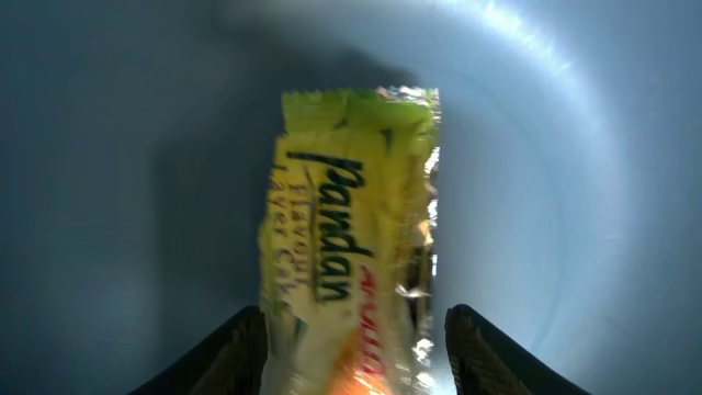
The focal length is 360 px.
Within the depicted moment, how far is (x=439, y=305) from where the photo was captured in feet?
0.370

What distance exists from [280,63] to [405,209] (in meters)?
0.057

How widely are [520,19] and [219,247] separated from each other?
11.0 centimetres

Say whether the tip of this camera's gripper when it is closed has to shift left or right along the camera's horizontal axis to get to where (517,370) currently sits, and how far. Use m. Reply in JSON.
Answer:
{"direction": "right", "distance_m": 0.030}

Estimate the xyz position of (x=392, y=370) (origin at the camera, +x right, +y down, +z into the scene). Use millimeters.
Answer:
(9, 40, 82)

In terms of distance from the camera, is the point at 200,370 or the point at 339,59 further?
the point at 339,59

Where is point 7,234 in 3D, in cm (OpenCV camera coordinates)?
(-9.5, 1.0, 9.7)

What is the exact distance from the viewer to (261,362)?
92 mm

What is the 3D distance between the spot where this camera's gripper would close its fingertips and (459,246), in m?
0.043

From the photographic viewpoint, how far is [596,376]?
115 mm

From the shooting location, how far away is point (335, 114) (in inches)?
3.27

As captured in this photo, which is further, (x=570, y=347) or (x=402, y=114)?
(x=570, y=347)

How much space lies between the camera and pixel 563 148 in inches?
4.56

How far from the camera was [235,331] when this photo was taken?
77mm

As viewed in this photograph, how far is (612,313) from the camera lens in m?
0.117

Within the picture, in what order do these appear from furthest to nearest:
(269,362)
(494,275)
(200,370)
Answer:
(494,275)
(269,362)
(200,370)

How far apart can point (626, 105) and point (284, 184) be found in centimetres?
10.9

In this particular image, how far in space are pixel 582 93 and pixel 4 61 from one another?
165 millimetres

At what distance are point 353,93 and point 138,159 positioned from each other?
0.064 meters

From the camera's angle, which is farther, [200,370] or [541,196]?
[541,196]

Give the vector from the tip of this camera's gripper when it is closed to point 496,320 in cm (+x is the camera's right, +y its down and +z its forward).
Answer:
(4.7, 0.6, 1.9)

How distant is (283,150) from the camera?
85mm

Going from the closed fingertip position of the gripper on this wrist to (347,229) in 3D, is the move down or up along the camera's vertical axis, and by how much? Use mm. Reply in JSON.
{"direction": "up", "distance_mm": 26}

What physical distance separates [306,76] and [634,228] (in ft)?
0.387

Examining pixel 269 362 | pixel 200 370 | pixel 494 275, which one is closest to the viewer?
pixel 200 370

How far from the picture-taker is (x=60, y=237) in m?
0.099

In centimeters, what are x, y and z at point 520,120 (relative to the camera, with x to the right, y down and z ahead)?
(5.4, -2.5, 11.4)
